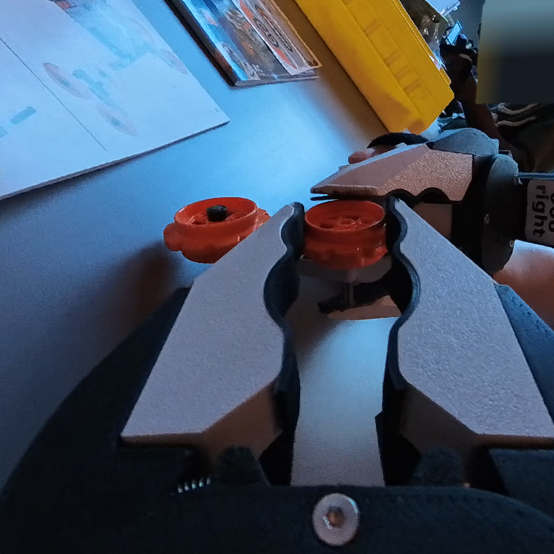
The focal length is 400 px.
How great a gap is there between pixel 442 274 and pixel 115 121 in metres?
0.151

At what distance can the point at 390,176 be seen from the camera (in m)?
0.157

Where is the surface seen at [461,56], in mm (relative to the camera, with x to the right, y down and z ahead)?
(460, -553, 874)

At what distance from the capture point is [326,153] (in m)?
0.336

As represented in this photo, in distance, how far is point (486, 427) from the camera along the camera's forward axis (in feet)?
0.202

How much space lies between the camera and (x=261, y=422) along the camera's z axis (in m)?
0.075

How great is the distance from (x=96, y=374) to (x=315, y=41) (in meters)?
0.526

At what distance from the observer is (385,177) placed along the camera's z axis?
0.157 metres

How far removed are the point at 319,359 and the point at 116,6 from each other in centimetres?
21.2

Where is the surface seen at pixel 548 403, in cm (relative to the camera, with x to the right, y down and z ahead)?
(4.7, 2.1, 6.3)

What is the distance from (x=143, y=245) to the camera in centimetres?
16.1

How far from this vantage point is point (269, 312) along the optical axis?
0.293ft

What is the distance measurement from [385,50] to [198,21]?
1.051 ft

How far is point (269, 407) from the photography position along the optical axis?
0.243 ft

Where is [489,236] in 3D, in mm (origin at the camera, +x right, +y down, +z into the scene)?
(125, -24, 212)

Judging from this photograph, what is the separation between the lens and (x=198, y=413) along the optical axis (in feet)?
0.238
